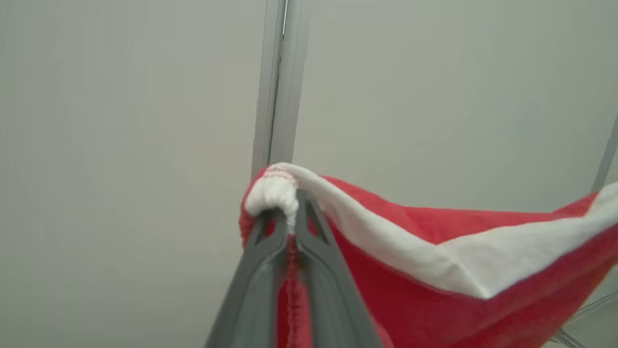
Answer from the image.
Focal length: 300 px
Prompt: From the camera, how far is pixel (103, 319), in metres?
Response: 0.481 m

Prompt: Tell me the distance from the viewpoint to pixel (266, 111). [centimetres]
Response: 49.4 cm

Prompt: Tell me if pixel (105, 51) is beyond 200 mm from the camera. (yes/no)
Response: Yes

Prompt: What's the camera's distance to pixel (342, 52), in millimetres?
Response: 510 mm

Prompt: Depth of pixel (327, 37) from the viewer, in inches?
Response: 19.4 in

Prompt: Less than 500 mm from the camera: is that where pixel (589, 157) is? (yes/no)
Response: No

